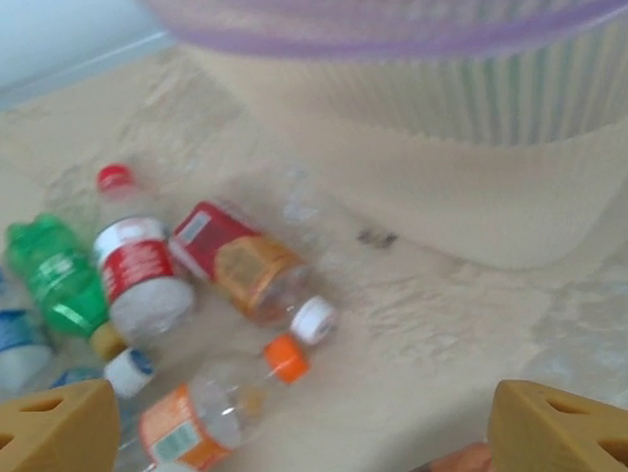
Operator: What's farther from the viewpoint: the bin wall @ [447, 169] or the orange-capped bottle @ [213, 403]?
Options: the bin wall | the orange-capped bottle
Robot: the orange-capped bottle
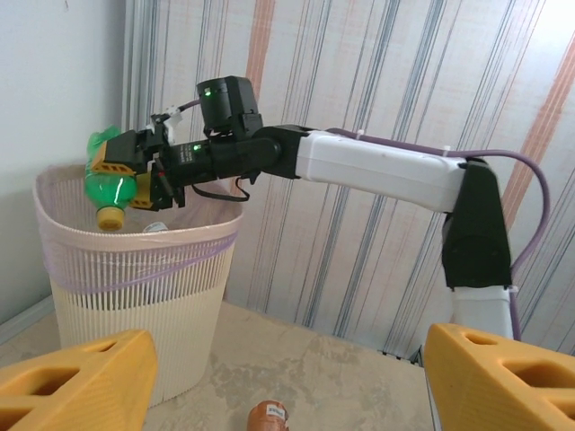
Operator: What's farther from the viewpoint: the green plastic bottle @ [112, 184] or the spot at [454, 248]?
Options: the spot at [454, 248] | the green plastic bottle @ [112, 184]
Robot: the green plastic bottle @ [112, 184]
